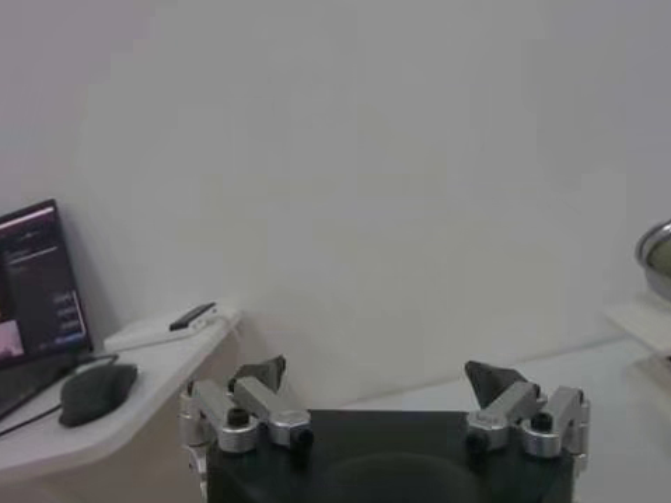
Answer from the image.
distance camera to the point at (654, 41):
58 centimetres
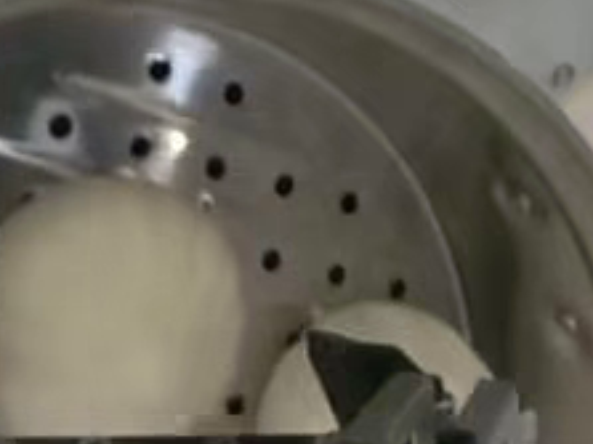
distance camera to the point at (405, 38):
20 centimetres
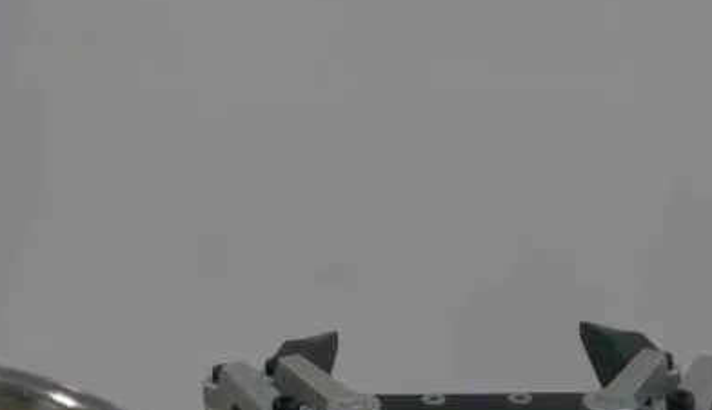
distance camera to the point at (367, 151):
49 centimetres
